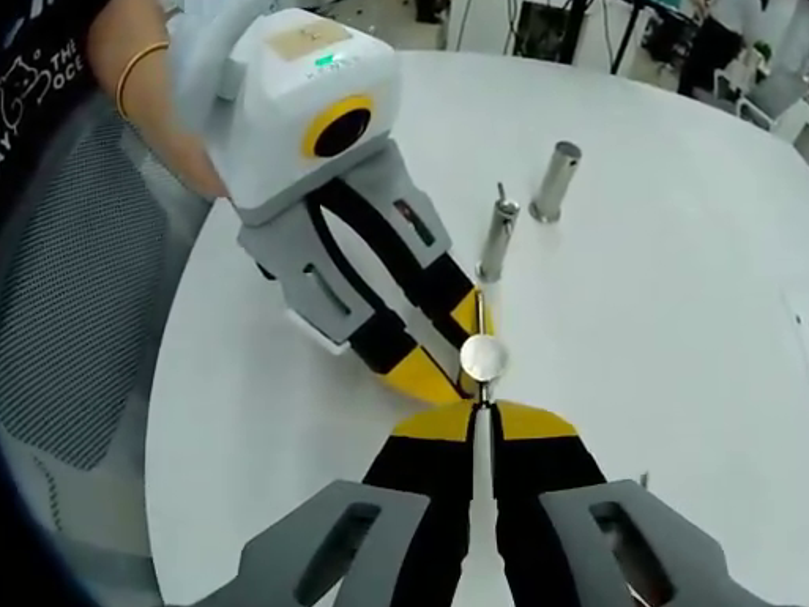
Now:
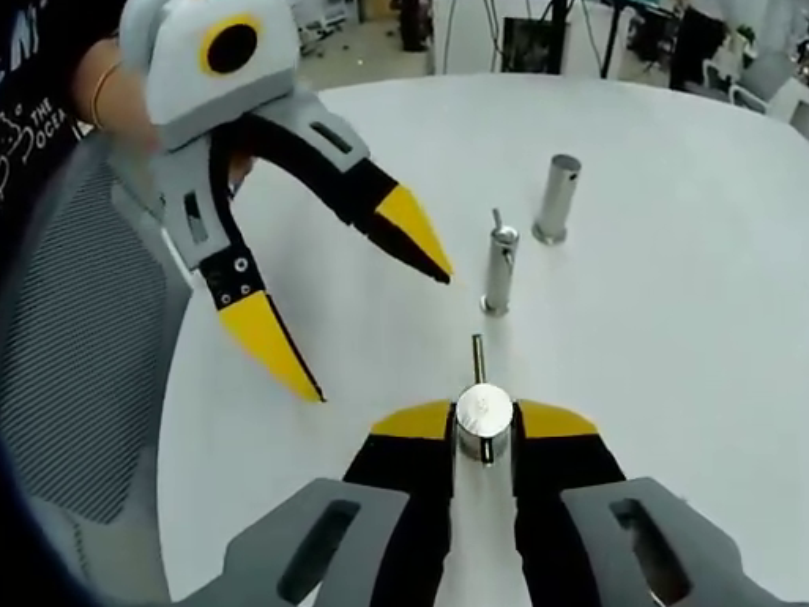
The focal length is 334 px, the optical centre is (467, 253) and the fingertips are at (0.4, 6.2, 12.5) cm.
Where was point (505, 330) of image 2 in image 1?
[496, 295]
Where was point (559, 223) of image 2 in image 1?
[554, 203]
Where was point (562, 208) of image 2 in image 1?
[559, 191]
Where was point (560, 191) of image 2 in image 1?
[559, 175]
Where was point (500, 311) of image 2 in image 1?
[493, 277]
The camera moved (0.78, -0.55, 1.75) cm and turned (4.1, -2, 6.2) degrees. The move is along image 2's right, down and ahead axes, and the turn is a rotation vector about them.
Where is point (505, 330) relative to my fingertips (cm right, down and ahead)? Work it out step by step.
Same point in image 1: (496, 295)
Lens distortion: too large to triangulate
Depth: about 19.4 cm
Right of the camera = (x - centre x) * depth / focal length = (505 - 467) * 19.4 / 334 = 2.2 cm
Down from the camera = (y - centre y) * depth / focal length = (330 - 253) * 19.4 / 334 = 4.5 cm
Offset = (right, down, depth) - fingertips = (2.2, 4.5, 19.4) - (0.4, 6.2, 12.5) = (1.8, -1.7, 6.9) cm
Is that point where the fingertips would close? no
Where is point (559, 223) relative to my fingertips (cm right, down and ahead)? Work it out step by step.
Same point in image 1: (554, 203)
Lens distortion: small
Corrected for the turn = (554, 203) rotated by (-4.1, 2, -6.2) degrees = (561, 217)
Shift in y = 217 - 223 = -6 px, too small to triangulate
Depth: about 22.7 cm
Right of the camera: about 6.4 cm
Down from the camera: about -2.1 cm
Offset = (right, down, depth) - fingertips = (6.4, -2.1, 22.7) - (0.4, 6.2, 12.5) = (6.0, -8.3, 10.2) cm
Is that point where the fingertips would close? no
